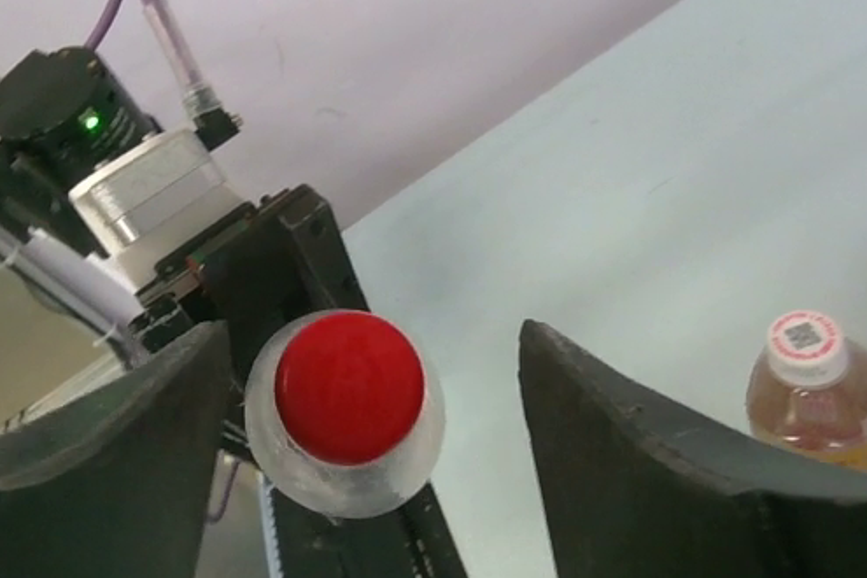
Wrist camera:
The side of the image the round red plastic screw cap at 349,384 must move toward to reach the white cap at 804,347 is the right.
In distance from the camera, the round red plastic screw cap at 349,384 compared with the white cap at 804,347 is closer.
